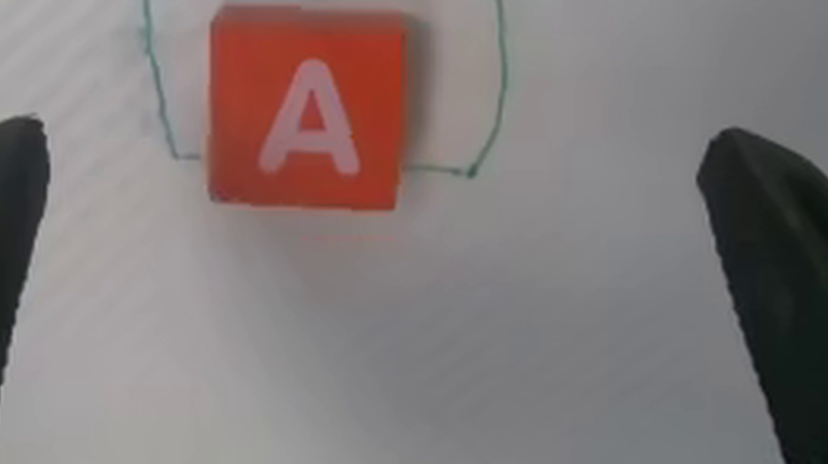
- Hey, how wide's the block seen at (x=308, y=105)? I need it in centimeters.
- 3.0 cm
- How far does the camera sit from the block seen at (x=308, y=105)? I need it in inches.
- 6.2 in
